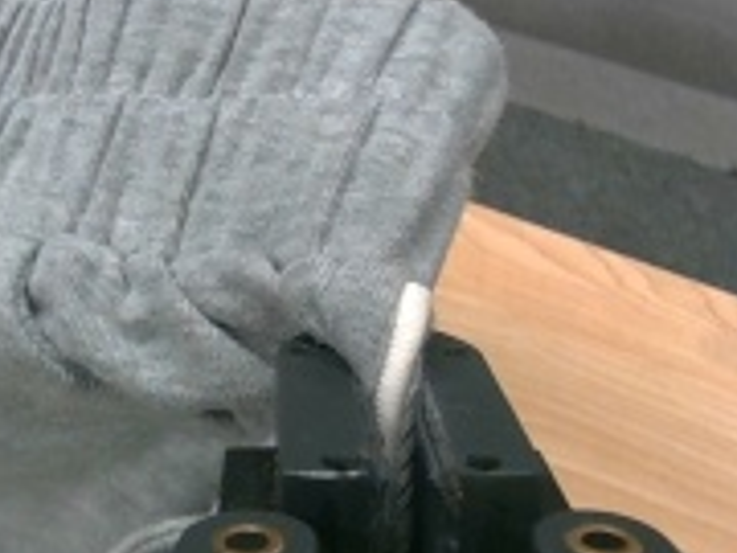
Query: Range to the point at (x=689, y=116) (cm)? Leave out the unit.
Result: 148.9
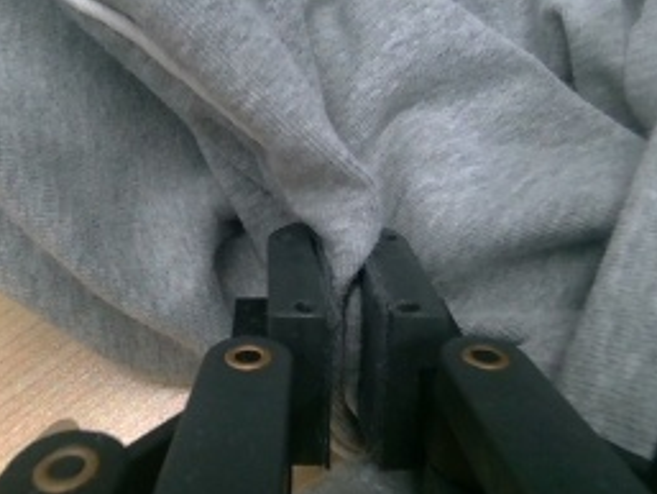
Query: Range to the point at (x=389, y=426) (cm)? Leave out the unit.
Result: 7.8
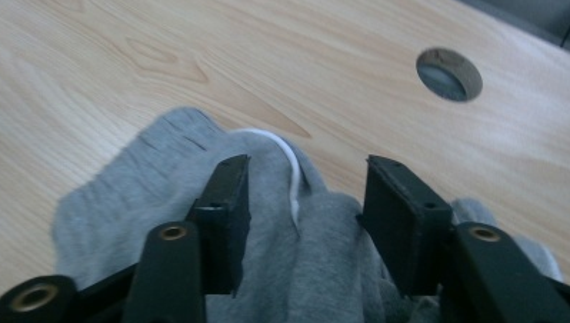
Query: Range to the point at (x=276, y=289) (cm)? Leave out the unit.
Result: 11.1
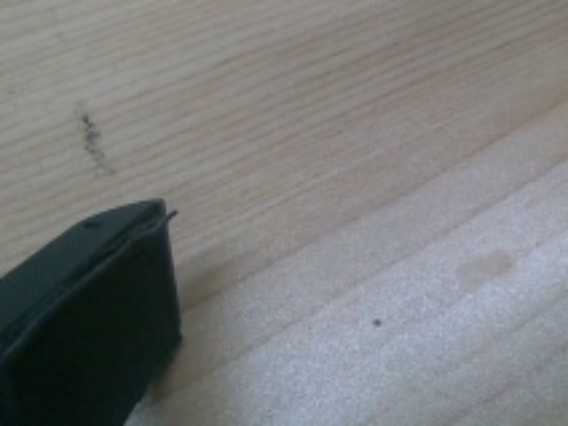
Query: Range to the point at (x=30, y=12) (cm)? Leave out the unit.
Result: 13.9
